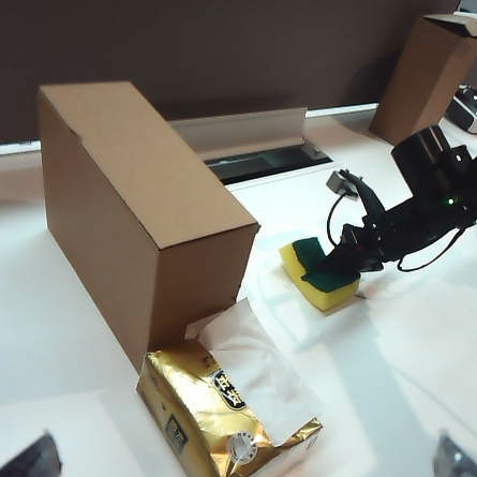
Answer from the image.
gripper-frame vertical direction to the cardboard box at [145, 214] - down
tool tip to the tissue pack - 306mm
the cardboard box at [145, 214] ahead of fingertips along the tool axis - 270mm
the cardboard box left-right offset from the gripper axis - left 104mm
